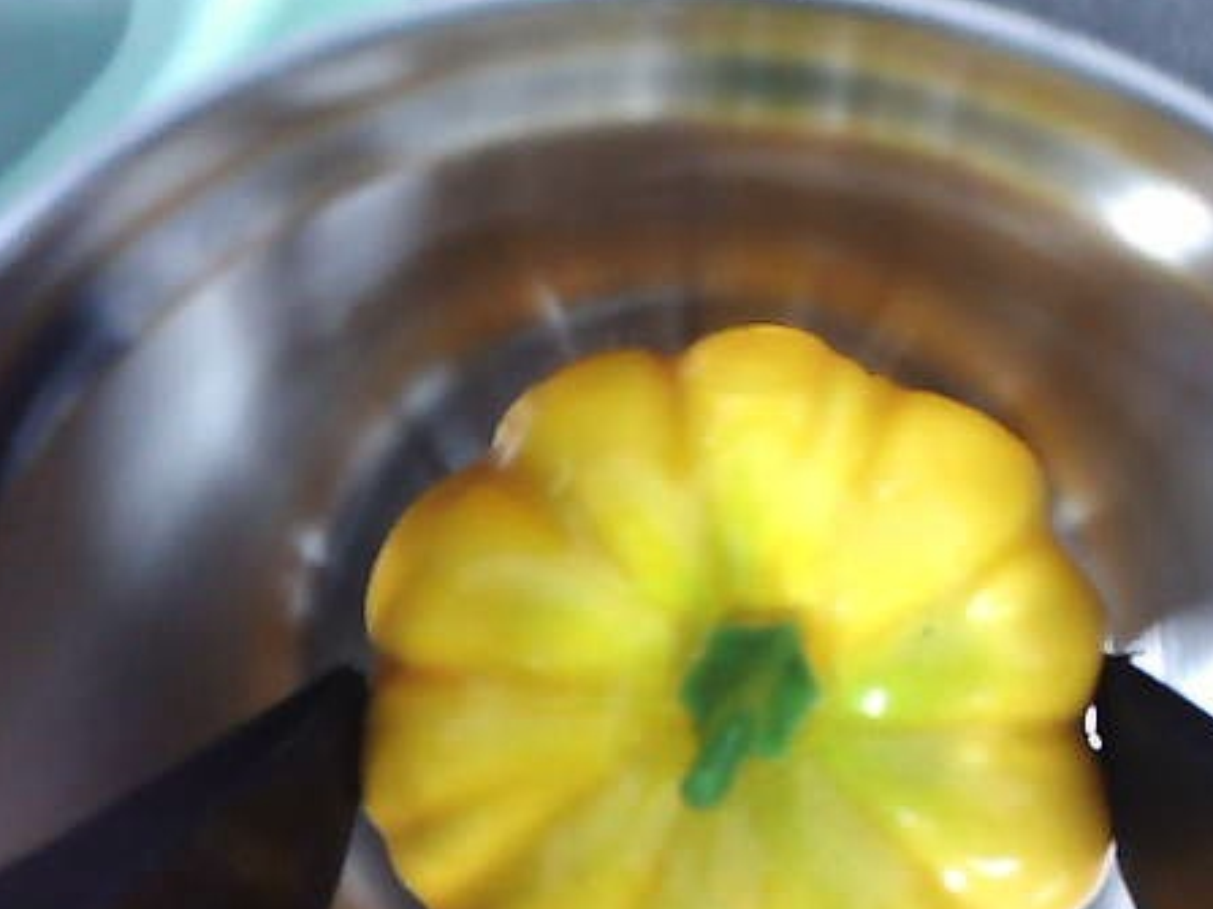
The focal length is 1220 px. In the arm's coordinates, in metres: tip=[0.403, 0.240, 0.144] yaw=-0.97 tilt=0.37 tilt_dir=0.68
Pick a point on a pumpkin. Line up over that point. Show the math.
Pumpkin: pixel (734, 552)
Where the gripper would land: (736, 705)
Error right in the picture: about 0.000 m
Error up in the picture: about 0.017 m
Picture right, in the arm's axes = (cos(yaw), sin(yaw)) = (cos(-0.97), sin(-0.97)) = (0.565, -0.825)
Picture up, in the arm's axes = (-sin(yaw), cos(yaw)) = (0.825, 0.565)
Move = error right * picture right + error up * picture up = 0.000 * (0.565, -0.825) + 0.017 * (0.825, 0.565) = (0.014, 0.010) m
Goal = tip + move = (0.403, 0.240) + (0.014, 0.010) = (0.417, 0.250) m
Length of the move = sqrt(0.014^2 + 0.010^2) = 0.017 m
Lined up before moving (within 0.02 m)? 0.017 < 0.02, so yes
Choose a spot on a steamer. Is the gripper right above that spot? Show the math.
Steamer: pixel (734, 36)
Where the gripper would land: (736, 705)
Error right in the picture: about 0.000 m
Error up in the picture: about 0.060 m
Picture right, in the arm's axes = (cos(yaw), sin(yaw)) = (cos(-0.97), sin(-0.97)) = (0.565, -0.825)
Picture up, in the arm's axes = (-sin(yaw), cos(yaw)) = (0.825, 0.565)
Move = error right * picture right + error up * picture up = 0.000 * (0.565, -0.825) + 0.060 * (0.825, 0.565) = (0.049, 0.034) m
Goal = tip + move = (0.403, 0.240) + (0.049, 0.034) = (0.452, 0.274) m
Length of the move = sqrt(0.049^2 + 0.034^2) = 0.060 m
Lined up (within 0.02 m)? 0.060 >= 0.02, so no
